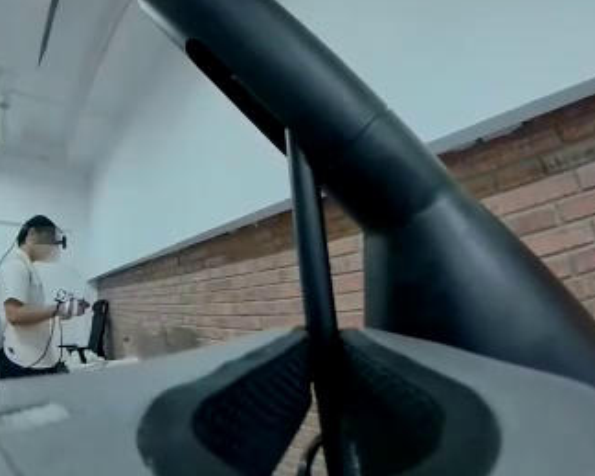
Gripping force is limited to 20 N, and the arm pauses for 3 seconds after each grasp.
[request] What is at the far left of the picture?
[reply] It is a person in a light short-sleeved top wearing a dark headset.
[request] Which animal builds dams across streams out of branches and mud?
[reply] The beaver
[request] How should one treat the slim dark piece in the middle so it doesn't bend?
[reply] Grip it gently and avoid sideways force
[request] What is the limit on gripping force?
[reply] 20 N
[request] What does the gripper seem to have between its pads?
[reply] A thin black rod
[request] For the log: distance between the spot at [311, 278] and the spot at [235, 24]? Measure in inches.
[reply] About 4.4 inches.
